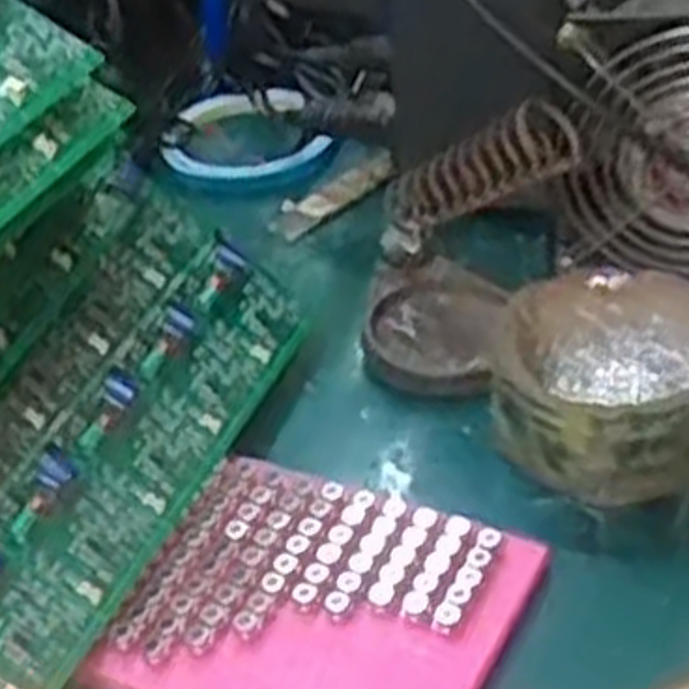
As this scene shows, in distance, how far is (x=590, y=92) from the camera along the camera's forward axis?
0.528m

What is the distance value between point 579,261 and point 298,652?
234mm

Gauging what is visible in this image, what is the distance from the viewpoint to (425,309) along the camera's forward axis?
1.866 feet

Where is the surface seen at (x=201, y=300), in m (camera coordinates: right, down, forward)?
(-0.055, -0.016, 0.528)

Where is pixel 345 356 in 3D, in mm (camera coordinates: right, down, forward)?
(0, 5, 554)

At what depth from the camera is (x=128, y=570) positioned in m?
0.450

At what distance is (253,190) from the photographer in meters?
0.667

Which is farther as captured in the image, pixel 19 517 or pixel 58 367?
pixel 58 367

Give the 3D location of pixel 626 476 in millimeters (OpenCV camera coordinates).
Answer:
(99, 47, 477)

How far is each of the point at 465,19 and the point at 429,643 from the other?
245mm

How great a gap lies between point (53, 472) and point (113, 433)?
0.031 m

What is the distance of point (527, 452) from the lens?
0.488 meters

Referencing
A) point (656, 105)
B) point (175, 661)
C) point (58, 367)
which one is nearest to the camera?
point (175, 661)

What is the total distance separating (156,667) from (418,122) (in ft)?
0.925

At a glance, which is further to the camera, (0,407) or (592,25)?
(592,25)

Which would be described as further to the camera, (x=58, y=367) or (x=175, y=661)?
(x=58, y=367)

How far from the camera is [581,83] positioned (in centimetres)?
52.5

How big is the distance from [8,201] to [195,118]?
27.3 centimetres

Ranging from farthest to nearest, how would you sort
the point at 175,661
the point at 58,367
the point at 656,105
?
the point at 656,105 → the point at 58,367 → the point at 175,661

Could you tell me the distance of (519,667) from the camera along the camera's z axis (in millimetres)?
424

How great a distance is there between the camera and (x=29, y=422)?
463mm

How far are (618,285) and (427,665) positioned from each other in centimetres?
17.9

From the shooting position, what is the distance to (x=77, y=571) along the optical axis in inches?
17.28
